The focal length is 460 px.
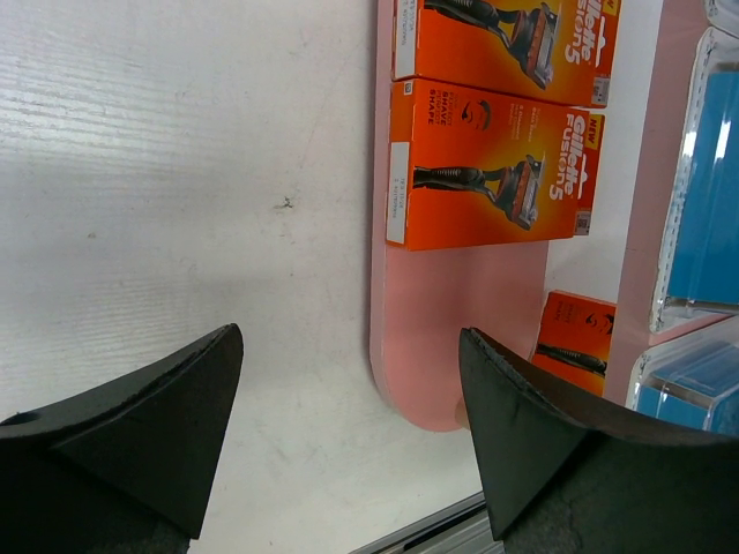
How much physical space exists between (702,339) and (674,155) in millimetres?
88

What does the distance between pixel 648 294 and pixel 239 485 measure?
0.270 meters

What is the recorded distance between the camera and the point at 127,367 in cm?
24.9

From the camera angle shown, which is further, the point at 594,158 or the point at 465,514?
the point at 465,514

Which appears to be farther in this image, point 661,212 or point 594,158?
point 594,158

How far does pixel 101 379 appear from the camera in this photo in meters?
0.242

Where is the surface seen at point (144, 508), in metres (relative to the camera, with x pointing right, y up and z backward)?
(-0.042, -0.043, -0.085)

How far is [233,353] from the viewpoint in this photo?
0.461 ft

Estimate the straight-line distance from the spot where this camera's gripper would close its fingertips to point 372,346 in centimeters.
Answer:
17.8

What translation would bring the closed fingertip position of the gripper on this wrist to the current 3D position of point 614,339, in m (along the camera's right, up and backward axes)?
(0.102, -0.005, -0.026)

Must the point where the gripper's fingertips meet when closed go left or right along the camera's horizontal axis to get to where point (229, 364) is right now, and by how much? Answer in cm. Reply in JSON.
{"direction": "left", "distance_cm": 3.6}

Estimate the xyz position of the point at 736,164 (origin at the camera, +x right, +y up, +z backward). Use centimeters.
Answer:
(11.9, 3.8, -14.4)

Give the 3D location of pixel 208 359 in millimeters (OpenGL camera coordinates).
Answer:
(-41, -20, -117)

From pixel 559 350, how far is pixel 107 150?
0.374 m

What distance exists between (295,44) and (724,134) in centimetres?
21.6

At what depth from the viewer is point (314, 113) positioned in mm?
279

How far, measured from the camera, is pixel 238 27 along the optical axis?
0.800 ft

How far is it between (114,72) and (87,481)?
21.4 cm

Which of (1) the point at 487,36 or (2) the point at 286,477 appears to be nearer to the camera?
(1) the point at 487,36

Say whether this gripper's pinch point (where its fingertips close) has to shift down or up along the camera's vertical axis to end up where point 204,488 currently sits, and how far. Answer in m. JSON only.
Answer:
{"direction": "down", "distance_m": 0.037}

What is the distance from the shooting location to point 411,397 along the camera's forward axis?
0.342 m

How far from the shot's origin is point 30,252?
21.4 centimetres

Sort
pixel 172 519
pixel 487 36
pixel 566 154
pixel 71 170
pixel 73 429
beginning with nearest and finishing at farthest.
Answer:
pixel 73 429
pixel 172 519
pixel 71 170
pixel 487 36
pixel 566 154

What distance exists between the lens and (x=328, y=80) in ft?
0.916

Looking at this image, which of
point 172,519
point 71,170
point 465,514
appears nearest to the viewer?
point 172,519

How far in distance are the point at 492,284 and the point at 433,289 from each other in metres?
0.065

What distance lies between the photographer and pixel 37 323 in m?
0.221
